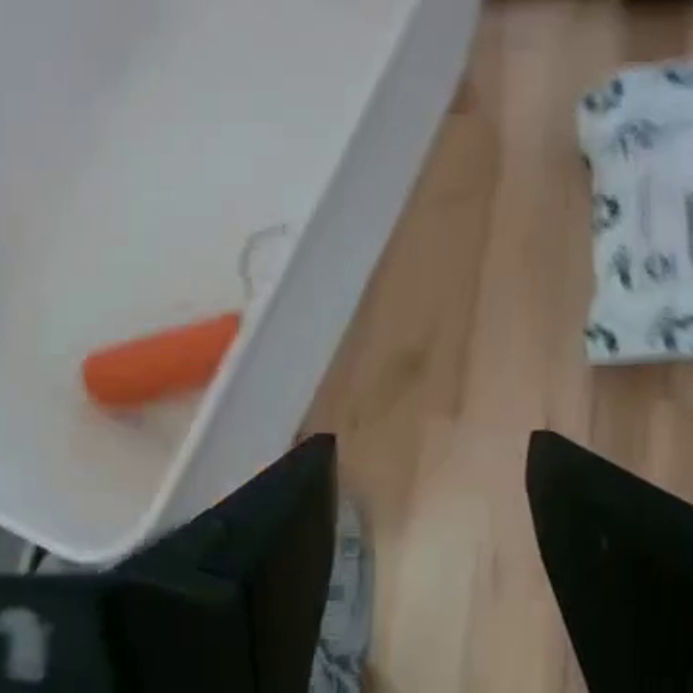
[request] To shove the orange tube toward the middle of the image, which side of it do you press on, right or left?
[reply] left
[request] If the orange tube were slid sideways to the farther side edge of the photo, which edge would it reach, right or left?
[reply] right
